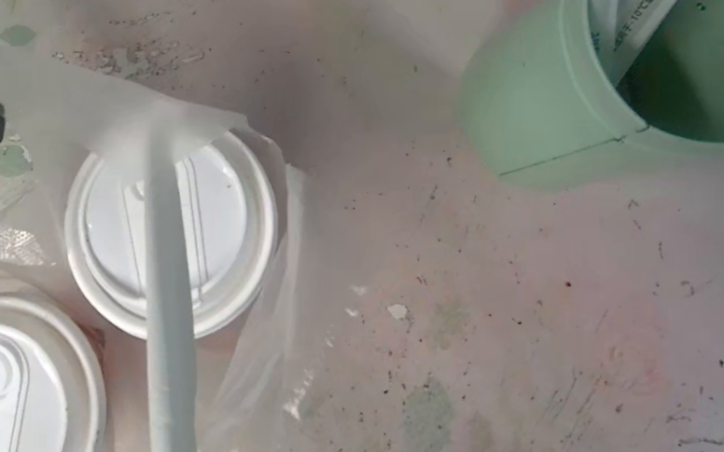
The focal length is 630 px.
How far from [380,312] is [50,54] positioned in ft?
0.931

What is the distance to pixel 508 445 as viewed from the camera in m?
0.457

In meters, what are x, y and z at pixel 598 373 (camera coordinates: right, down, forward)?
(0.136, 0.083, 0.472)

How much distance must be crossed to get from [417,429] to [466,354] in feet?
0.179

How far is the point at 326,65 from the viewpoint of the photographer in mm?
448

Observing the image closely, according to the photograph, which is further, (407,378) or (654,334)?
(654,334)

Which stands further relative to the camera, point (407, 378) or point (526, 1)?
point (526, 1)

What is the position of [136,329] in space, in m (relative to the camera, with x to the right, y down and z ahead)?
(-0.088, 0.039, 0.238)

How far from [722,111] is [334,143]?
20.3 centimetres

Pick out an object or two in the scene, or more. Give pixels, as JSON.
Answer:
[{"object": "white wrapped straw", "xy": [168, 321]}]

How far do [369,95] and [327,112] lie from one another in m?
0.031

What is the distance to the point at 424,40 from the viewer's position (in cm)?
46.3

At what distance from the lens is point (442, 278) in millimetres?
455

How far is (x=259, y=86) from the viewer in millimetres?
437

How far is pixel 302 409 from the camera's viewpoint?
0.432 m

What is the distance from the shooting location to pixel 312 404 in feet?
1.422

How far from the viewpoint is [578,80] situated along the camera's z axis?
0.327 m
